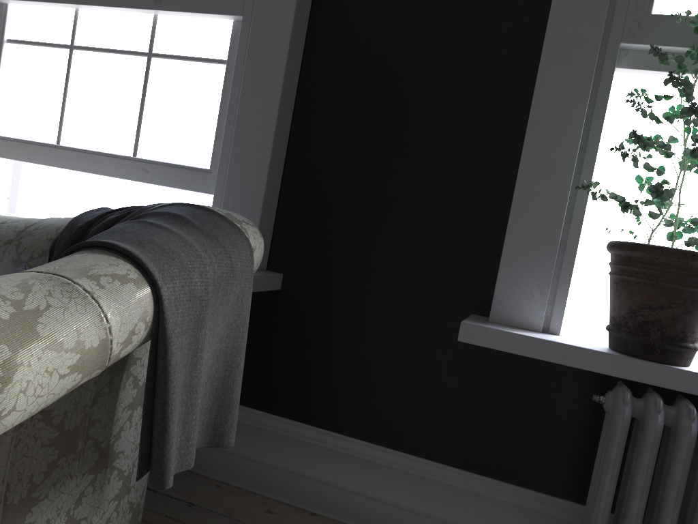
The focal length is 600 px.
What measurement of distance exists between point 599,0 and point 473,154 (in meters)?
0.64

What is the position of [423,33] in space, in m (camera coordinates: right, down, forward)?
(0.28, -0.92, 2.30)

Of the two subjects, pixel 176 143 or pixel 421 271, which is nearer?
pixel 421 271

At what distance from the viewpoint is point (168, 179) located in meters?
2.59

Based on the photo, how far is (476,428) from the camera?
226 cm

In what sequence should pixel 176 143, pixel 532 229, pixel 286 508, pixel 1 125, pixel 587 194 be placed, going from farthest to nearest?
pixel 1 125
pixel 176 143
pixel 286 508
pixel 532 229
pixel 587 194

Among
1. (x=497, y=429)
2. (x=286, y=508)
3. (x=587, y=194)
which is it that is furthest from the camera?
(x=286, y=508)

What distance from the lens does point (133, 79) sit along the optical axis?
2.67 meters

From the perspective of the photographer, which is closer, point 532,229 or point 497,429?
point 532,229

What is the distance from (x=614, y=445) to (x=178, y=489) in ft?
5.36

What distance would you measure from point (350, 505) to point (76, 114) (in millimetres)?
2104

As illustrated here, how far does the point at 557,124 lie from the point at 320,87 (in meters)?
0.94

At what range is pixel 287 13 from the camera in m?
2.32

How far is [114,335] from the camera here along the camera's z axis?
1.02 meters

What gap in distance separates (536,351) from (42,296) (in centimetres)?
145

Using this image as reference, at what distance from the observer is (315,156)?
2443 mm

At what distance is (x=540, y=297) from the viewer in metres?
2.05

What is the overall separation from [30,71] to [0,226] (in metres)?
1.04

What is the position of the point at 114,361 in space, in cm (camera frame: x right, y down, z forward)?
(-41, 15, 105)

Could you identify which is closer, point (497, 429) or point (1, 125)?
point (497, 429)

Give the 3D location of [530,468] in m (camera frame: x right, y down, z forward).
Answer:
(0.66, 0.71, 2.20)

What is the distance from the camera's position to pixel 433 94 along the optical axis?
2292 millimetres

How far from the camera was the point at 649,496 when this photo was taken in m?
1.91
